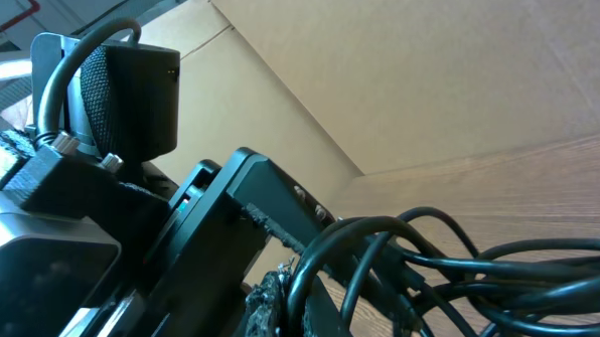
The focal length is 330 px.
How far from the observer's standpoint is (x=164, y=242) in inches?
4.96

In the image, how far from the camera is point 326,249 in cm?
9.8

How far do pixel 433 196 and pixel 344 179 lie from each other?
46.0 cm

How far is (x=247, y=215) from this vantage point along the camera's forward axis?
13.0 cm

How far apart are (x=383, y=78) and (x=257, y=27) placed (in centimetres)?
41.8

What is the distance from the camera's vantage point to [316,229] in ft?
0.373

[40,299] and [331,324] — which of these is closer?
[331,324]

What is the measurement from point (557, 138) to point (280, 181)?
1.940 feet

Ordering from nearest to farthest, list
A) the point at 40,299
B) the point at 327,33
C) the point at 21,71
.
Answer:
the point at 40,299
the point at 327,33
the point at 21,71

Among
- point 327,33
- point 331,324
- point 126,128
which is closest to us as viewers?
point 331,324

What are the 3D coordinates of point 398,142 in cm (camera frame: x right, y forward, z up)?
(24.9, 82.8, 6.6)

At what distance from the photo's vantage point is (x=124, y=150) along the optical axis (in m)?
0.163

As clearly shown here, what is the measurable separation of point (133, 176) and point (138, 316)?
0.259ft

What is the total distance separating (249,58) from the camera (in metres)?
1.069

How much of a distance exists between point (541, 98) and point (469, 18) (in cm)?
16.6

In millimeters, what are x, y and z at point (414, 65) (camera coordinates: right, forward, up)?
(220, 627, 197)

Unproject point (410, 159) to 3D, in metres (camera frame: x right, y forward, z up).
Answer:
(0.284, 0.841, 0.023)

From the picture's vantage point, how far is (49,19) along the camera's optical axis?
321.7 cm

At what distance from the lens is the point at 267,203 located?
120 mm

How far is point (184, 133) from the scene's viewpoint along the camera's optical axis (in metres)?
0.989

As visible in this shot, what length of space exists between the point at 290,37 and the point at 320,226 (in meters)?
0.811

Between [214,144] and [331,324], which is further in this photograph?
[214,144]

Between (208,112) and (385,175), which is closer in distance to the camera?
(385,175)
